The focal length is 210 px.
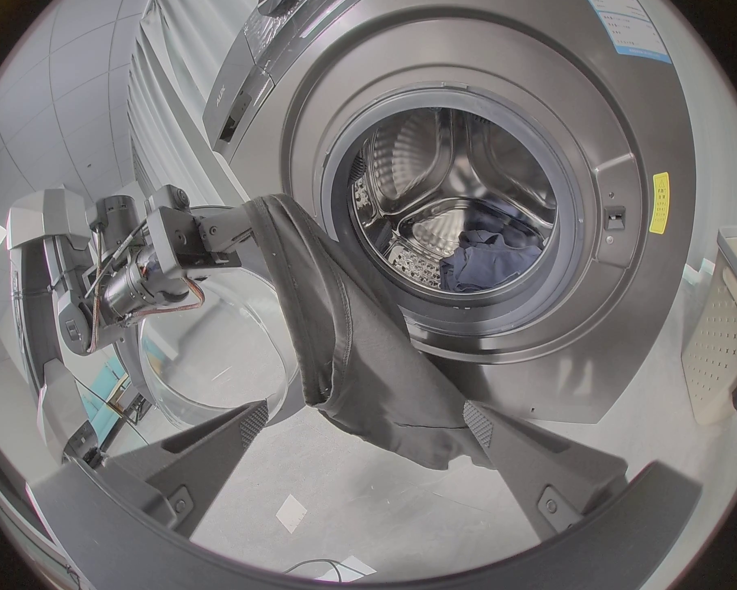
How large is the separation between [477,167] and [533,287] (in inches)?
11.11

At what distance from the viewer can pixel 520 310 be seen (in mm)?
229

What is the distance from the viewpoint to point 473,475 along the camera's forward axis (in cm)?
34.1

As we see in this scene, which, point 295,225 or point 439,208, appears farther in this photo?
point 439,208

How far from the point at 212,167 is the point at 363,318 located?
1.337 m

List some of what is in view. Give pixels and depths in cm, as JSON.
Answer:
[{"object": "garment", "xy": [353, 343], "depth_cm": 18.0}]

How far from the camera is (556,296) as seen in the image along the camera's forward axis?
0.188 m

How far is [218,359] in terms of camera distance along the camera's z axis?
318 mm

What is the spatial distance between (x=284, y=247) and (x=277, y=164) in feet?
0.658

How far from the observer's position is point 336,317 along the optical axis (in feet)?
0.536

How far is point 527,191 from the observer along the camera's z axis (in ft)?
1.163

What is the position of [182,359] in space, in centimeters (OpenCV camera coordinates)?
(-32.9, 11.5, 28.6)

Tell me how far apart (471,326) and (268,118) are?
0.402 meters

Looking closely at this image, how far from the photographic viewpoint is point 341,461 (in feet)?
1.637

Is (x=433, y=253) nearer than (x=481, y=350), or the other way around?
(x=481, y=350)

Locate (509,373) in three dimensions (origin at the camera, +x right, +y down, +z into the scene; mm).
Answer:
(238, 131, 304)

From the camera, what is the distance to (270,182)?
29.0 cm

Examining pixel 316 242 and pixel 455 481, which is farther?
pixel 455 481
